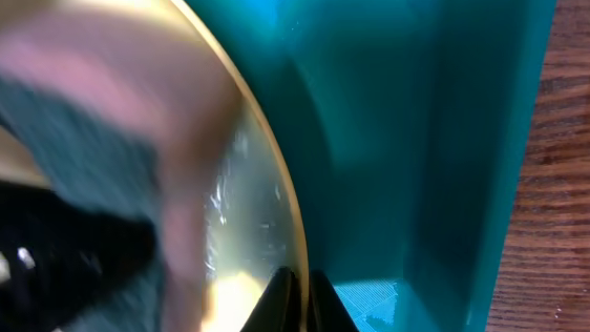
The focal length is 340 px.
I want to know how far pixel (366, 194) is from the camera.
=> Looks like 0.088 meters.
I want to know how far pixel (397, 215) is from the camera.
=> Looks like 0.088 meters.
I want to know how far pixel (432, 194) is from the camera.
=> Looks like 0.082 meters.
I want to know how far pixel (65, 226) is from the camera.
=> Looks like 0.073 meters.
